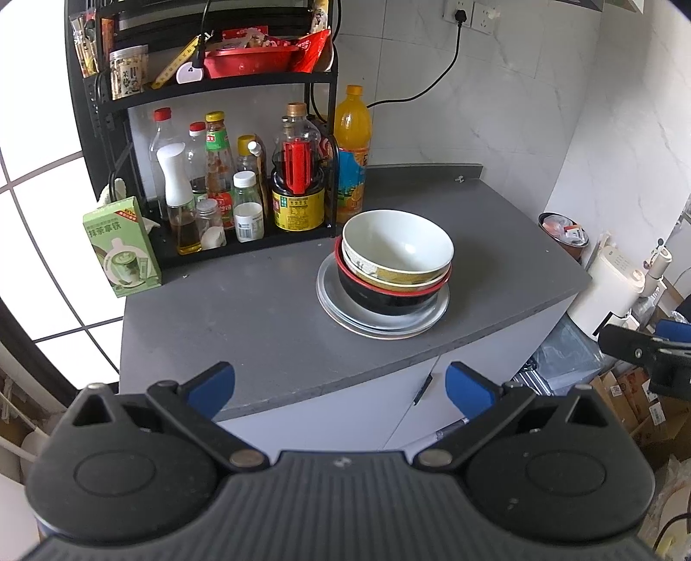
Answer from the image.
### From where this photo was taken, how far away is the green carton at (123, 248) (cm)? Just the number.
42.5

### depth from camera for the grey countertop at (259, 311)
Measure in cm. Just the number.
49.2

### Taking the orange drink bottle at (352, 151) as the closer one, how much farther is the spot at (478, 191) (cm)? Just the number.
30.7

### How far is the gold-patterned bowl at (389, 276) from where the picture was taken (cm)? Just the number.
38.4

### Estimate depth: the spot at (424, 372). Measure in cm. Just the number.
54.5

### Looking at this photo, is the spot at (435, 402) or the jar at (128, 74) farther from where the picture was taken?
spot at (435, 402)

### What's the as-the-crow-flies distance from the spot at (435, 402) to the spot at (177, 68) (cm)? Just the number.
89.9

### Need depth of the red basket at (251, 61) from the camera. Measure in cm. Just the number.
39.1

